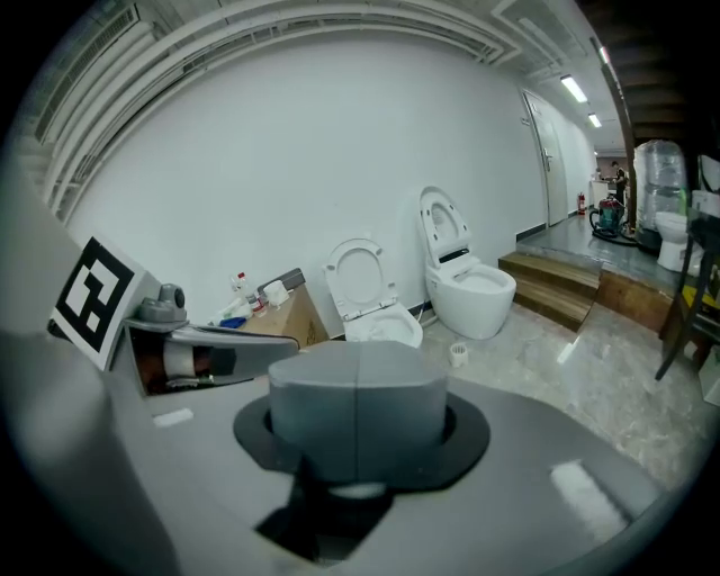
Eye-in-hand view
pixel of the toilet: <383, 324>
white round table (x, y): No white round table visible.
